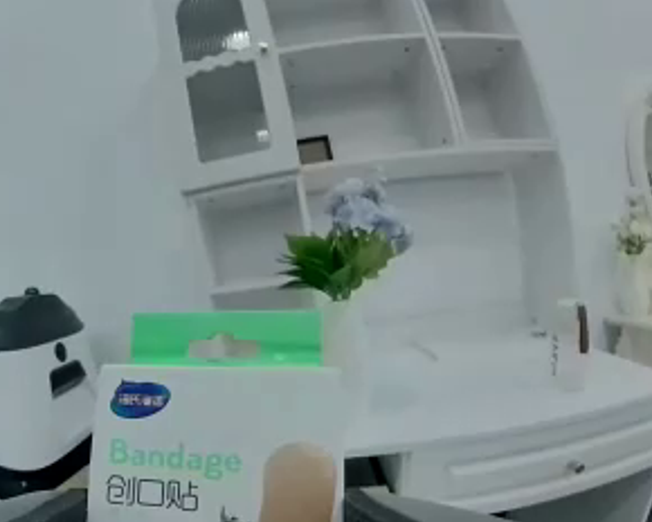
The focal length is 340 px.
* **the spot at (163, 410) vs the spot at (176, 104) farther:** the spot at (176, 104)
* **camera depth of the spot at (28, 43):** 1.011 m
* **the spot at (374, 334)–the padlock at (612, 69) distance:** no padlock in view
